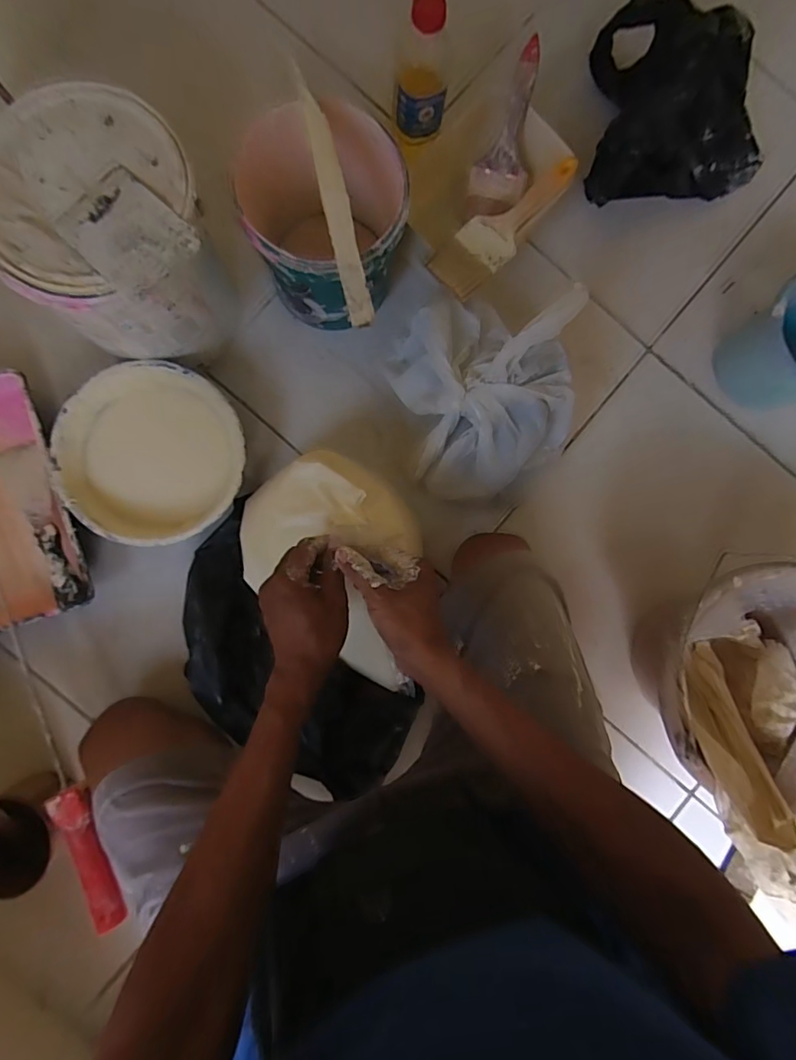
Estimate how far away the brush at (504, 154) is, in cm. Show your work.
Opposite edges: (526, 42), (510, 208)
Physical size parallel to the image plane: about 19.3 cm
Size in the image = sqrt((526 - 510)^2 + (208 - 42)^2) = 167 px
Focal length: about 500 px
Distance from the camera = focal length * physical size / size in the image = 500 * 19.3 / 167 = 57.8 cm
